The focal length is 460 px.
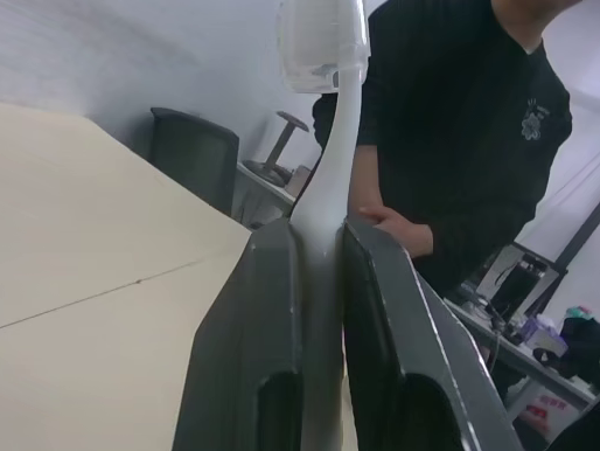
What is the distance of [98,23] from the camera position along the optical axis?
78.1 centimetres

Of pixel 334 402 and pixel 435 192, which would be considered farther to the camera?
pixel 435 192

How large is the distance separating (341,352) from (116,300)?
1.061 feet

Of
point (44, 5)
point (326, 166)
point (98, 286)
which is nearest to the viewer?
point (326, 166)

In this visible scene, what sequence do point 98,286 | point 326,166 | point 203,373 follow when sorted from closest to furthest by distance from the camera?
point 203,373 < point 326,166 < point 98,286

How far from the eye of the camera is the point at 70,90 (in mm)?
803

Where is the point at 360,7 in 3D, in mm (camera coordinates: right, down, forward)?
(15, -56, 117)

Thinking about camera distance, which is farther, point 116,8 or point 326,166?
point 116,8

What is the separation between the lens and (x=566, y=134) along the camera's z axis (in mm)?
892

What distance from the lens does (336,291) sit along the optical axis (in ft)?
0.286

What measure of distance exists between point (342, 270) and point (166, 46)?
996 mm

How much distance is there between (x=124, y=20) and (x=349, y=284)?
90.5 centimetres

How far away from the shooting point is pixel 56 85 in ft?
2.519

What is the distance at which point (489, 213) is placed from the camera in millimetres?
868

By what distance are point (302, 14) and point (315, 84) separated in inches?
0.73

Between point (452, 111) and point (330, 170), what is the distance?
2.699ft

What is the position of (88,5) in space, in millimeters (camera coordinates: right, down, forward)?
(-355, -370, 739)

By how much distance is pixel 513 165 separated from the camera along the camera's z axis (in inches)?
34.11

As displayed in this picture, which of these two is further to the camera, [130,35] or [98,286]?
[130,35]

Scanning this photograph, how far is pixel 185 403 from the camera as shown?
0.204 ft

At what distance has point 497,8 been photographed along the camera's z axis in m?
0.832

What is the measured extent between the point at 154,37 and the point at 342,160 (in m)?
0.945

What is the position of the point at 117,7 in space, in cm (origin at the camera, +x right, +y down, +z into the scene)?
(-32.8, -39.2, 79.5)
